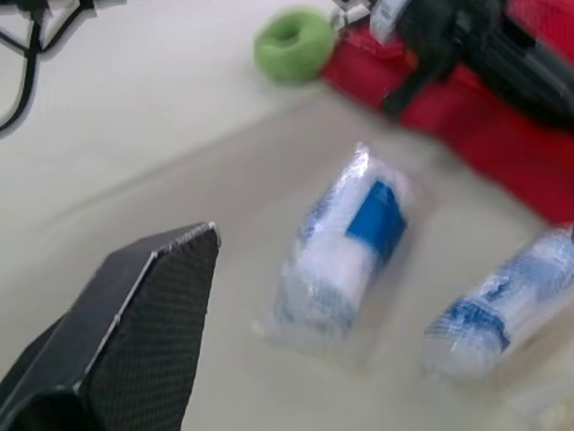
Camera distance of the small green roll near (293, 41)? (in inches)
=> Roughly 14.1 in from the viewpoint.
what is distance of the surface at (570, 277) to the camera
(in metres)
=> Somewhere near 0.189 m.
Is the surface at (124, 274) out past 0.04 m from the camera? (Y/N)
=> Y.
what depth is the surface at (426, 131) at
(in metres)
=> About 0.286 m.
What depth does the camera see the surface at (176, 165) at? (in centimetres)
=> Close to 31.1 cm.
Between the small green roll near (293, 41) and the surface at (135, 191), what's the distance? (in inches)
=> approx 5.9 in
